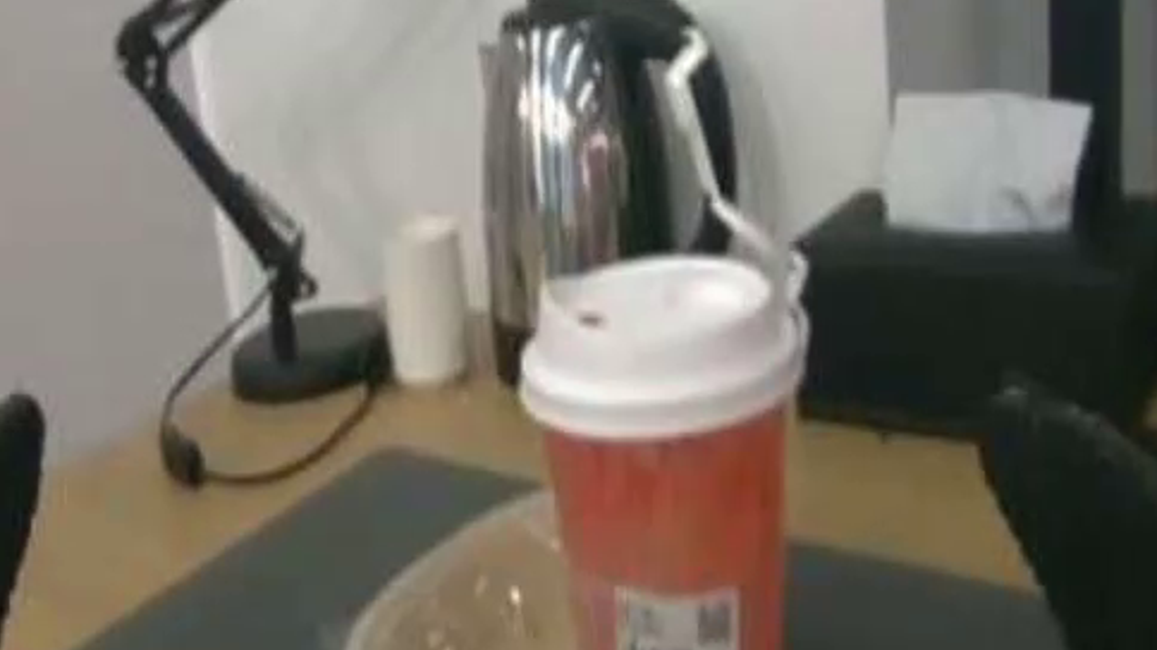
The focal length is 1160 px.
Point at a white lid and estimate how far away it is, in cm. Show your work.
Position in the image: (646, 350)
Endpoints: (527, 347), (799, 347)
Size in the image = 799 − 527 = 272 px
Real size ≈ 8.4 cm
Depth = focal length × real size ÷ size in the image = 1160 × 8.4 ÷ 272 = 35.8 cm
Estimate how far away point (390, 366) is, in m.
1.042
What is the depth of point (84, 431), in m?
1.449
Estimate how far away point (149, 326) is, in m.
1.474
